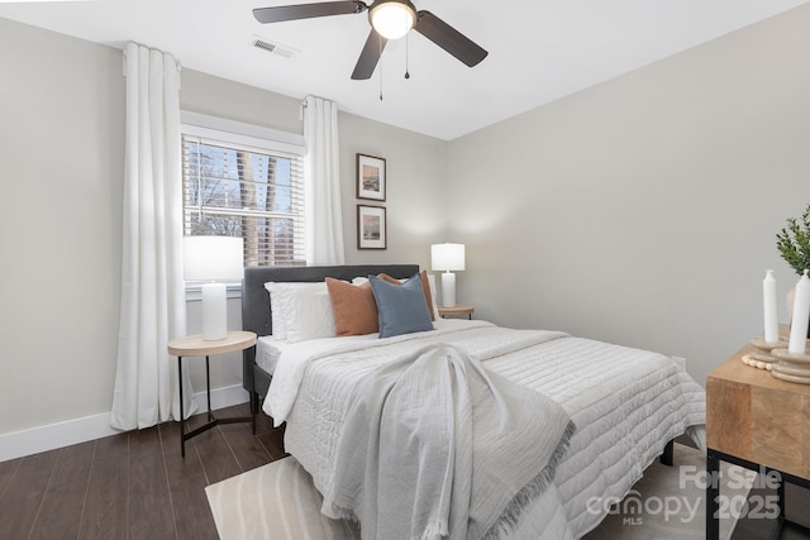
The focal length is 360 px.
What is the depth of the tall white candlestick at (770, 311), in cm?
126.0
